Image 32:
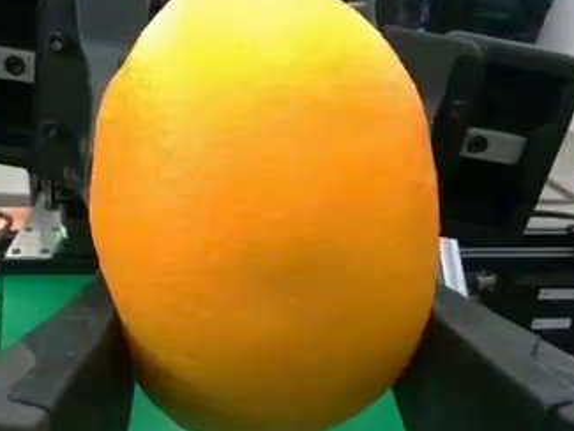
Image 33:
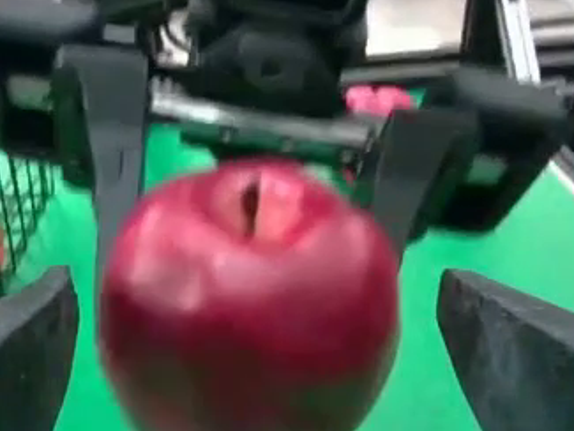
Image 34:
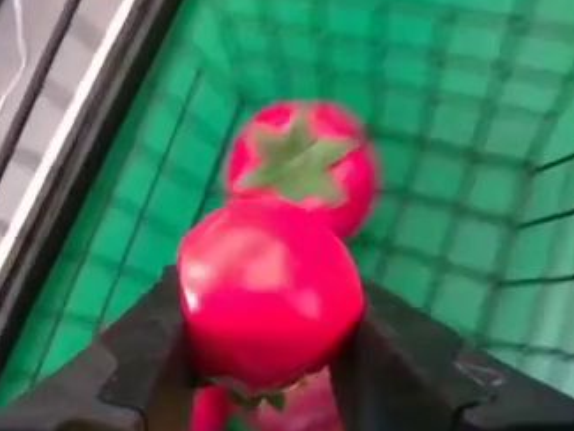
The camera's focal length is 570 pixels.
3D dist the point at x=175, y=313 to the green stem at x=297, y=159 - 15.7 cm
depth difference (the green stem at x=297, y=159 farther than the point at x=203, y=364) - 15.2 cm
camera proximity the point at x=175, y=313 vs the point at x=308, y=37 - the point at x=175, y=313
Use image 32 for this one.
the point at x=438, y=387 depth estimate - 8.7 cm
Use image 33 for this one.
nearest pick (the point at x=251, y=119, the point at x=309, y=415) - the point at x=309, y=415
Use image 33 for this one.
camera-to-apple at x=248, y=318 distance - 10.0 cm
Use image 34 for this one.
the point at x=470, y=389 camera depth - 6.6 cm
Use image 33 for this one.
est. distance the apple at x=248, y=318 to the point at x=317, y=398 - 2.1 cm
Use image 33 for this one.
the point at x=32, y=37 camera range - 15.9 cm
